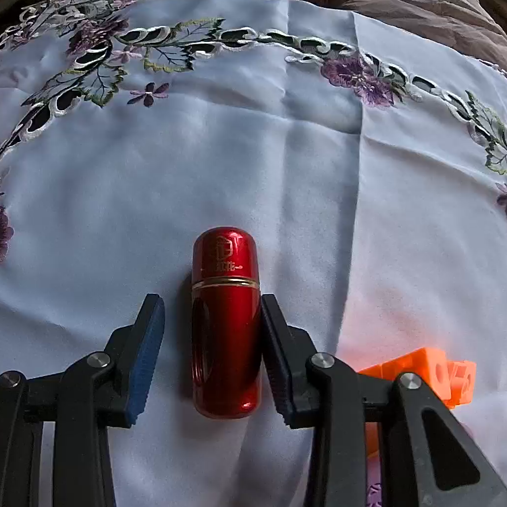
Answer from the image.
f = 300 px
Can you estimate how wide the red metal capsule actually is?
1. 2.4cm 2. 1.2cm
1
